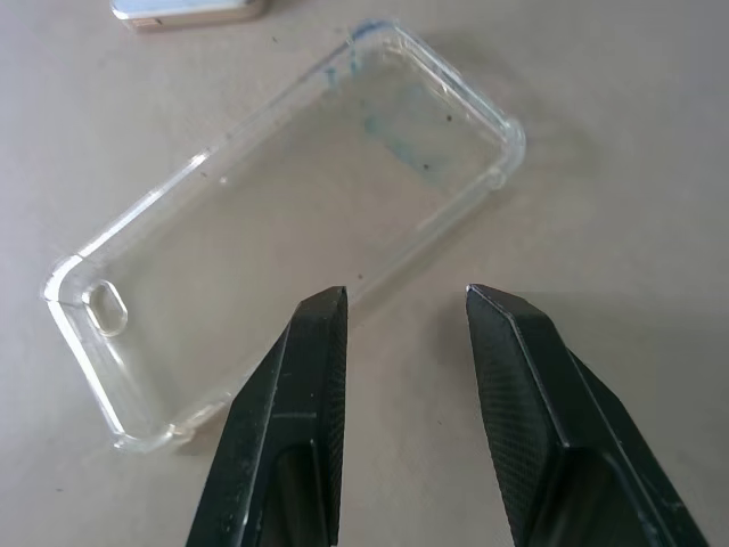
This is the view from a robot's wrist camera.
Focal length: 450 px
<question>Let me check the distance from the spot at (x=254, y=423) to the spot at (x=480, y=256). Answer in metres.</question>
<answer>The distance is about 0.070 m.</answer>
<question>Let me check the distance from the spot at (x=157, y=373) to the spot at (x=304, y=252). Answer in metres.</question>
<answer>The distance is about 0.051 m.</answer>
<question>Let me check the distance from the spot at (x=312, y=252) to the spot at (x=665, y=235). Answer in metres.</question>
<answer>The distance is about 0.087 m.</answer>
